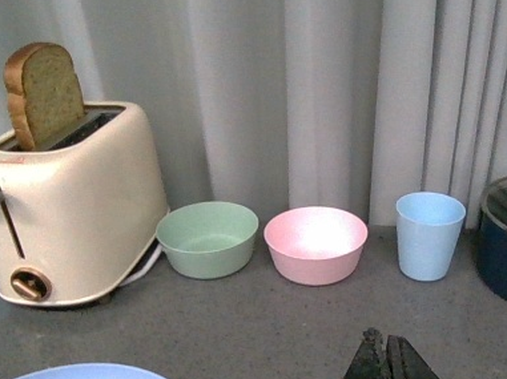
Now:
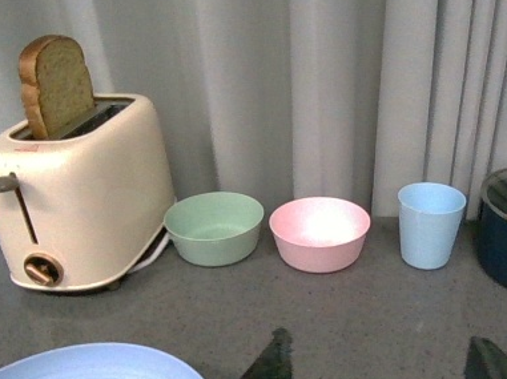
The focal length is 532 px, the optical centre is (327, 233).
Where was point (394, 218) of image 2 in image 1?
[392, 228]
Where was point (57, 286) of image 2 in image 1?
[46, 301]
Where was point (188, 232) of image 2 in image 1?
[180, 243]
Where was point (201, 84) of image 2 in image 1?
[194, 91]
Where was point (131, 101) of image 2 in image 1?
[122, 109]
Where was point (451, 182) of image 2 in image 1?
[450, 190]
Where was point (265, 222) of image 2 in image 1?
[260, 233]
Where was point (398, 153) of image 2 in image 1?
[396, 161]
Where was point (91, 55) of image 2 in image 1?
[80, 59]
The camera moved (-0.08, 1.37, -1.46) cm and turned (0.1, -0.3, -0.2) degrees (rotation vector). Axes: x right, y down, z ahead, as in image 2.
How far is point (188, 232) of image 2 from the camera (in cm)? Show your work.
Match in image 1: (180, 243)
Lens distortion: small
With the camera's turn undone = (180, 243) rotated by (-0.1, 0.3, 0.2) degrees = (183, 243)
Parallax in y = 243 - 232 = 11 px
Pixels from centre = 243 - 233 = 10 px
Depth = (focal length * move down - pixels from centre * move ahead) / parallax = (532 * 1.37 - 10 * (-1.46)) / 11 = (728.84 - (-14.6)) / 11 = 743.44 / 11 = 67.6 cm
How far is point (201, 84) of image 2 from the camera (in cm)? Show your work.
Match in image 1: (194, 91)
Lens distortion: small
With the camera's turn undone = (194, 91) rotated by (-0.1, 0.3, 0.2) degrees = (198, 92)
Parallax in y = 92 - 84 = 8 px, too small to triangulate
Depth by eye ~ 66.7 cm
